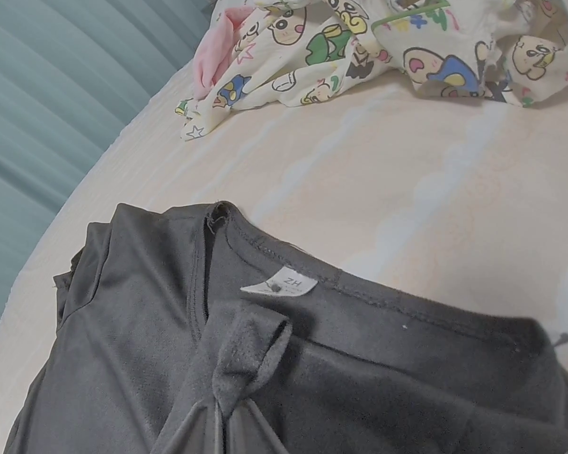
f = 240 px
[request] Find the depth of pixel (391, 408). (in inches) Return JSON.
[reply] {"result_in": 2.8}
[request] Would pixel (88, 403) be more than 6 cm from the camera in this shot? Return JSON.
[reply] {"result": true}
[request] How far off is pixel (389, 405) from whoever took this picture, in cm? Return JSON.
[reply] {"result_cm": 7.2}
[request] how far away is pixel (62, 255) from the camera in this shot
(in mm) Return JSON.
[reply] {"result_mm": 384}
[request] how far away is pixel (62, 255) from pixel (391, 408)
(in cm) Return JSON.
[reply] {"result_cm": 59.7}
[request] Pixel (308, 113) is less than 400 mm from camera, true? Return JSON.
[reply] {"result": true}
